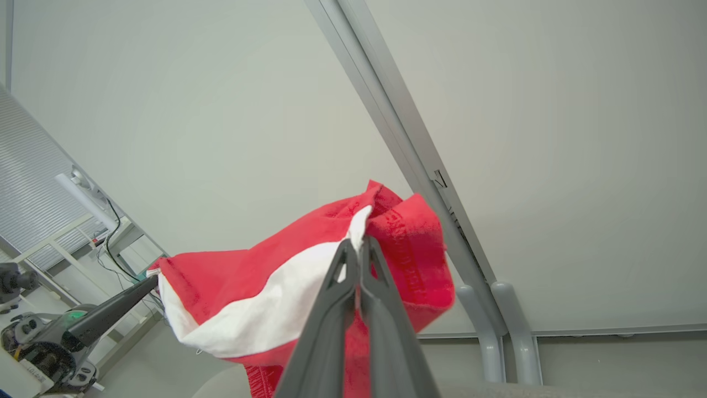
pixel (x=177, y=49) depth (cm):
51.7
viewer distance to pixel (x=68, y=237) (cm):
187.9
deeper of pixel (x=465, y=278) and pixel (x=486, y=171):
pixel (x=465, y=278)
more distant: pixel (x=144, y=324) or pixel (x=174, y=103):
pixel (x=144, y=324)
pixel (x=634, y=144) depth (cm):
32.2
